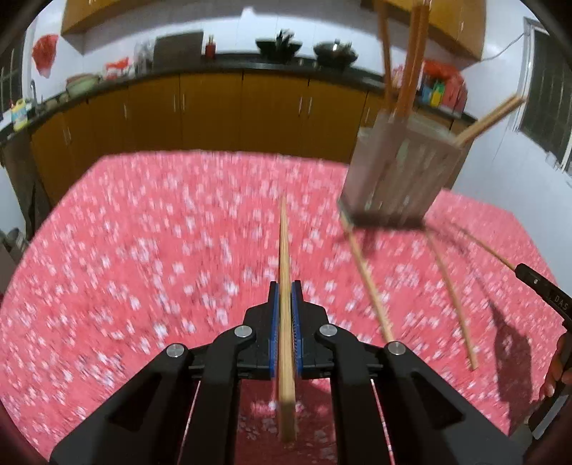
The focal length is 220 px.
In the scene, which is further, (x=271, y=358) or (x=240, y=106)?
(x=240, y=106)

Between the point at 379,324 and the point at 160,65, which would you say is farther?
the point at 160,65

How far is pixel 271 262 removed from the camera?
0.21 meters

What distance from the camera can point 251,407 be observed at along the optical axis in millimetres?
117

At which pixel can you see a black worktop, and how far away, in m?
(250, 66), 0.961 m

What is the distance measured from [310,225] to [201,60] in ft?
5.86

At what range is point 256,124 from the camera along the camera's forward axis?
1.22 metres

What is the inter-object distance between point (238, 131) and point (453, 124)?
163.0 centimetres

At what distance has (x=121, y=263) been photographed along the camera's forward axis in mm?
181

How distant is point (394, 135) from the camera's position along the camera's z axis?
0.18 metres

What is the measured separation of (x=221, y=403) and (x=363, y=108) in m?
1.50

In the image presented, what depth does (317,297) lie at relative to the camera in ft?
0.63

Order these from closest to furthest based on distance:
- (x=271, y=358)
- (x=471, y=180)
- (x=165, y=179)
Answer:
(x=271, y=358) → (x=165, y=179) → (x=471, y=180)

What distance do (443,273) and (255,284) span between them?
0.775 feet

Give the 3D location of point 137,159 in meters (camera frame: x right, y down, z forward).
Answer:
(-0.276, -0.136, 0.329)

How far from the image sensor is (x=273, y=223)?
0.836 ft

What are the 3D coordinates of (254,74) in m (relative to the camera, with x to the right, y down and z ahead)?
(-0.176, -0.880, 0.999)

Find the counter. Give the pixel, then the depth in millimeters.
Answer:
[143, 232], 215 millimeters

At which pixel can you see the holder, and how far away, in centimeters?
(400, 171), 21.6 centimeters

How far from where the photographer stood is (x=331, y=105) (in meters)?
1.16
